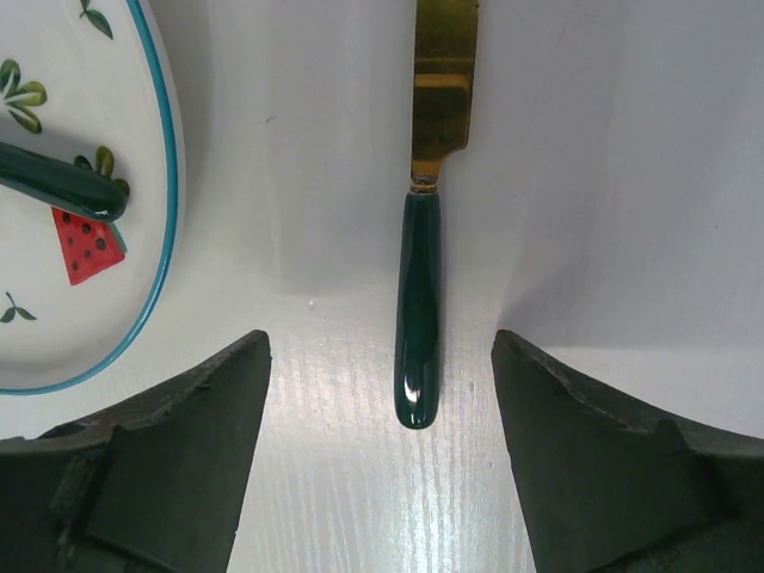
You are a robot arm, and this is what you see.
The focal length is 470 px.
Taken left-right from the claw, the gold-bladed knife at pixel 447,23 is located 2 centimetres to the right.
The sideways correction needed to align the end effector with the plate at pixel 86,78 is 9 centimetres to the left.
Ignoring sideways offset, the plate at pixel 86,78 is ahead of the fingertips along the gripper's pointing direction by 6 centimetres.
The distance from the camera to the gold-bladed knife at pixel 447,23 is 12 centimetres.
